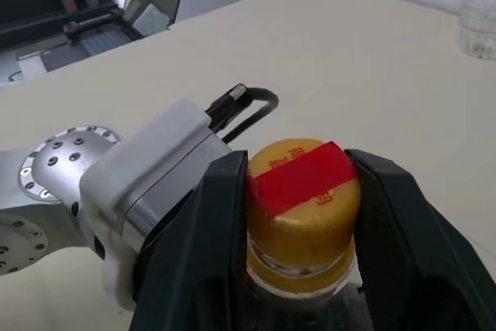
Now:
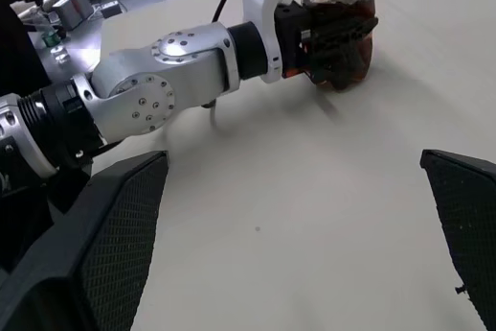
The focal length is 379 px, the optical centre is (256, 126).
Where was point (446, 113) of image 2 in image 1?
hidden
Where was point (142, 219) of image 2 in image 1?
on the gripper
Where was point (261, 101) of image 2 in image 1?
hidden
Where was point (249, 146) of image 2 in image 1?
hidden
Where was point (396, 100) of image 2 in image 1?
hidden
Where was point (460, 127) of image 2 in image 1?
hidden
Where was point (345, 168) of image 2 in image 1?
hidden
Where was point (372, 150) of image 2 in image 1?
hidden
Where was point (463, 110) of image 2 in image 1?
hidden
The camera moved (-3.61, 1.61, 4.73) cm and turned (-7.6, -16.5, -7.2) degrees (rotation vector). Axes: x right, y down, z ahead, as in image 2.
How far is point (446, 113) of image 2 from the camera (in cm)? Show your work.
Same point in image 1: hidden, so can't triangulate
Estimated depth ≈ 35.2 cm
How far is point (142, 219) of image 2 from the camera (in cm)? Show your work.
Same point in image 1: it moves with the camera, so can't triangulate
Estimated depth ≈ 8.2 cm
